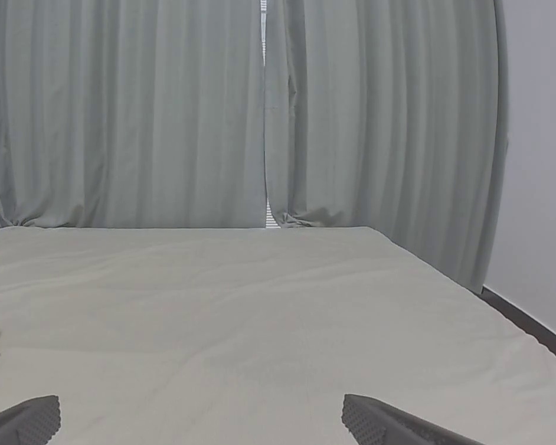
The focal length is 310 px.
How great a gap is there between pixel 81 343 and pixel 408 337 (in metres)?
0.684

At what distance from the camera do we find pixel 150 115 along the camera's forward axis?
1.281m

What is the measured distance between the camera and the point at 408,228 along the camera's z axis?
1.584 m

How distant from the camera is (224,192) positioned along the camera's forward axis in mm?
1438

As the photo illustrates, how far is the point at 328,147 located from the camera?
143.4 cm

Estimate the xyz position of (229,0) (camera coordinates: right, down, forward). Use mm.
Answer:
(-169, -1009, 1220)

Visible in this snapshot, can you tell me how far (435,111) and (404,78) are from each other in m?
0.226

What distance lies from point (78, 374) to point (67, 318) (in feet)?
0.685

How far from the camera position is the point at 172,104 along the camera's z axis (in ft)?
4.192

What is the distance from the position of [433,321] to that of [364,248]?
0.557 meters

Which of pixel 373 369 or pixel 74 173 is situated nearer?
pixel 373 369

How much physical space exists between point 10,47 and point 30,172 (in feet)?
2.140

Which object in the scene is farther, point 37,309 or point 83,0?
point 83,0

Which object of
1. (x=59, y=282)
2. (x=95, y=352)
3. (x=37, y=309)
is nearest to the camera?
(x=95, y=352)

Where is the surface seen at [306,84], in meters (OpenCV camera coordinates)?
(0.144, -0.609, 1.337)

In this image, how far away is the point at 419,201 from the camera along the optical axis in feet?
5.111

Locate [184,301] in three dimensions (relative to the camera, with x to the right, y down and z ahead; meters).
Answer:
(-0.225, 0.195, 0.711)

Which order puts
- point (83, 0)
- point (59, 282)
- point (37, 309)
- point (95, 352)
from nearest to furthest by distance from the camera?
point (95, 352) → point (37, 309) → point (59, 282) → point (83, 0)

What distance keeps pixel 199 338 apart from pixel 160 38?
1.269m

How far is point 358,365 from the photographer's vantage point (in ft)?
1.748

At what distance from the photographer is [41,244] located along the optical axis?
100.9 cm

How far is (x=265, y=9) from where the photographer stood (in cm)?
127.3

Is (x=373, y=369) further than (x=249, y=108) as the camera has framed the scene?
No
